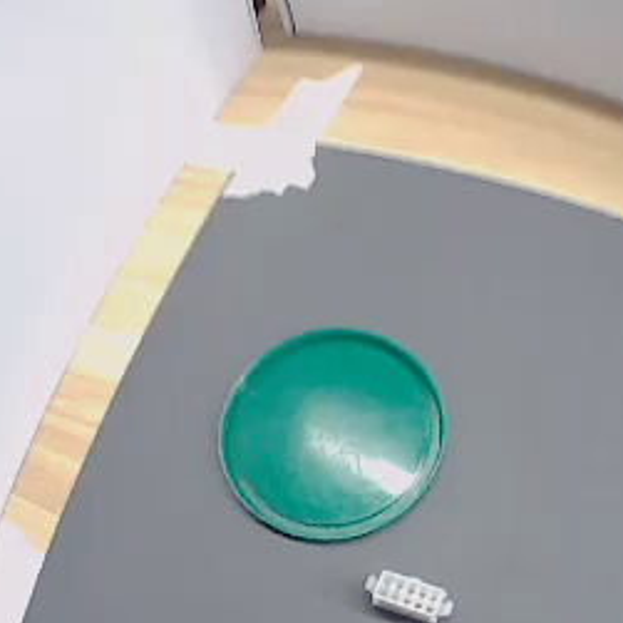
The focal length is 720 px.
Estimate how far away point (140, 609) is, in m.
0.264
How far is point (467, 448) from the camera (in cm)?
26.8
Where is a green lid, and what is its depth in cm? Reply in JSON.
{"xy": [336, 433], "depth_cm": 27.5}
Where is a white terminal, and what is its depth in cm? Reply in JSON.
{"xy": [408, 599], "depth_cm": 23.1}
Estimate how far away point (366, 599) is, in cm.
25.1
